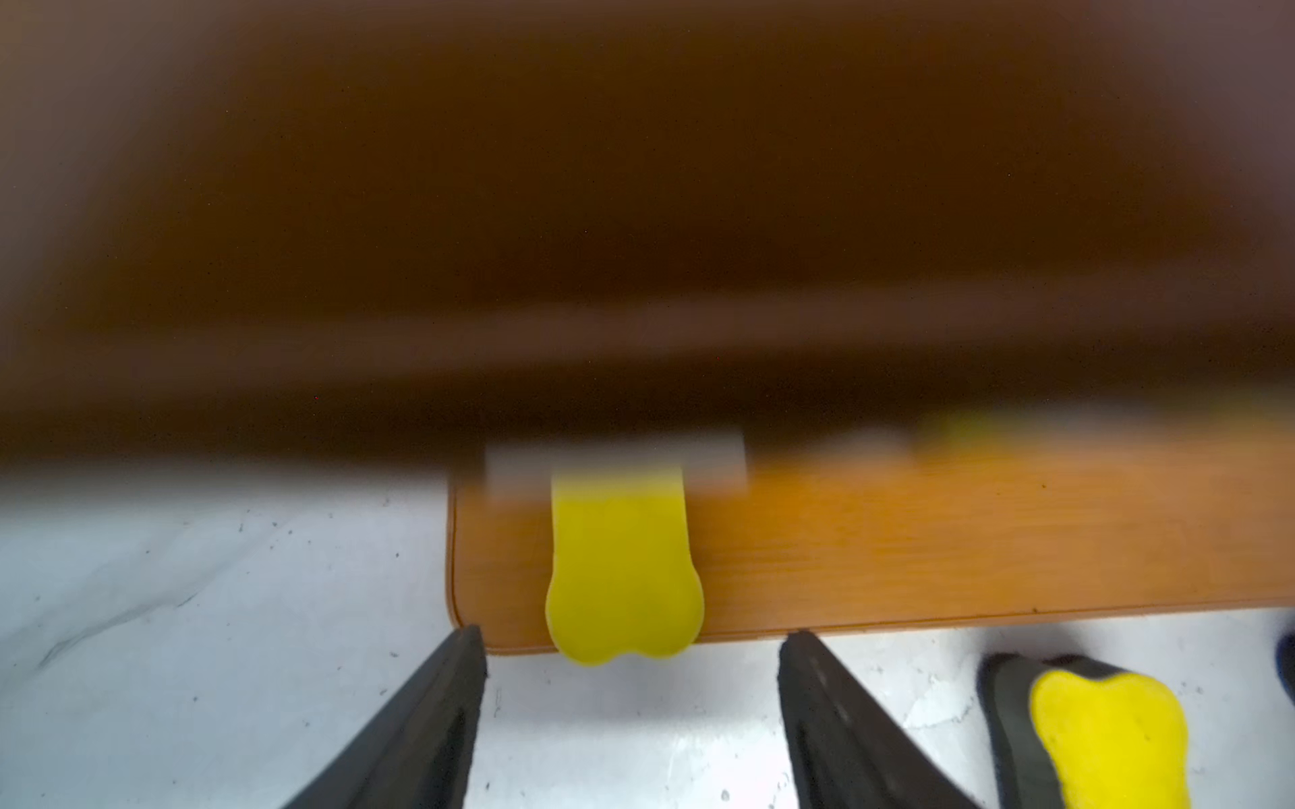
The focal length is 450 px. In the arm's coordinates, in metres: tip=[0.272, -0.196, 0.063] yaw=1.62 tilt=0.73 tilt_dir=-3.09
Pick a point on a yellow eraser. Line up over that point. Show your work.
Yellow eraser: at (622, 602)
Spot straight below the gripper: (639, 636)
Offset right in the picture ≈ -0.005 m
Offset up in the picture ≈ 0.007 m
Picture right, in the arm's axes = (cos(yaw), sin(yaw)) = (cos(1.62), sin(1.62)) = (-0.049, 0.999)
Picture up, in the arm's axes = (-sin(yaw), cos(yaw)) = (-0.999, -0.049)
Move = offset right × picture right + offset up × picture up = -0.005 × (-0.049, 0.999) + 0.007 × (-0.999, -0.049) = (-0.007, -0.005) m
New position = tip + move = (0.272, -0.196) + (-0.007, -0.005) = (0.265, -0.201) m
Distance to move = √((-0.007)² + (-0.005)²) = 0.009 m
Lined up before the move (within 0.02 m)? 0.009 < 0.02, so yes
